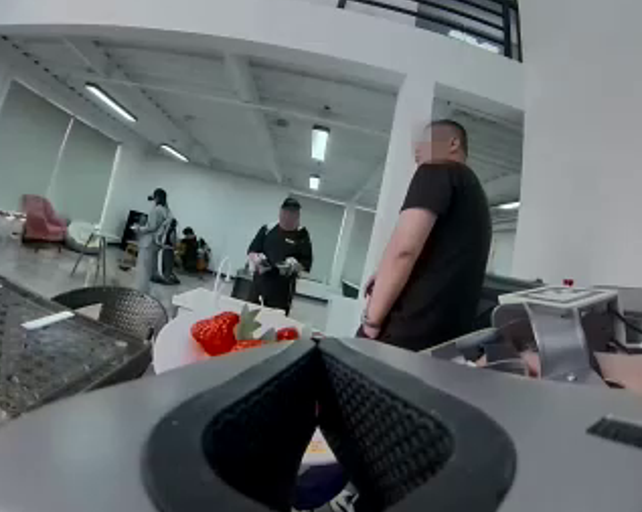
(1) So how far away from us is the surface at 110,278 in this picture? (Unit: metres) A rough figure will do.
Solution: 4.20 m
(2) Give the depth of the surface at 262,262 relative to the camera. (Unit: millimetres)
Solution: 2704 mm
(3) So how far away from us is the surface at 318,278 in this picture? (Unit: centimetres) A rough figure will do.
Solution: 561 cm
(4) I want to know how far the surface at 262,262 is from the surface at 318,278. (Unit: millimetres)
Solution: 2964 mm
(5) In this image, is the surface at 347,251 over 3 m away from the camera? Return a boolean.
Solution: true
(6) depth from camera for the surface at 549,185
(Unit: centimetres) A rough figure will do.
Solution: 158 cm
